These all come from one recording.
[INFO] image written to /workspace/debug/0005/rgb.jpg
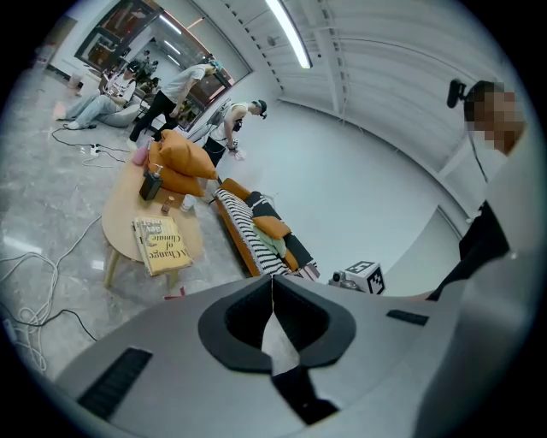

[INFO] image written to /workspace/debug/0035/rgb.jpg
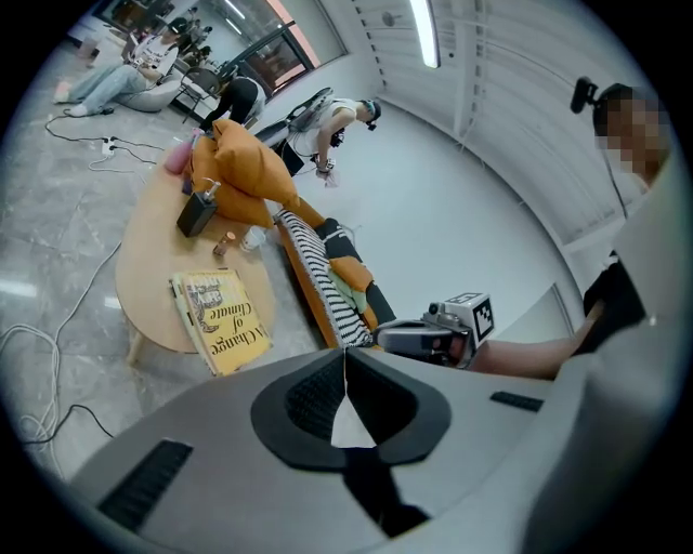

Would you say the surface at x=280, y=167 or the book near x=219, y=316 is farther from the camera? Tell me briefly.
That would be the surface at x=280, y=167.
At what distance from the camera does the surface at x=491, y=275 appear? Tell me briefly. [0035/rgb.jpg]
Somewhere near 1.38 metres.
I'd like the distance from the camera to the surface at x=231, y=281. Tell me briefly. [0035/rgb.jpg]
About 0.39 metres from the camera.
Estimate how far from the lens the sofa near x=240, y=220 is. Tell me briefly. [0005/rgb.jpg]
Around 1.54 metres.
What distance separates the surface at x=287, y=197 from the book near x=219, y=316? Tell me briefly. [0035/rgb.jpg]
My estimate is 0.52 metres.
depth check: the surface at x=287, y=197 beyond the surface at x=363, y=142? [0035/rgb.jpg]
No.
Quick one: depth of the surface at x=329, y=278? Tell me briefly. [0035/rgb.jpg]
1.44 metres or so.
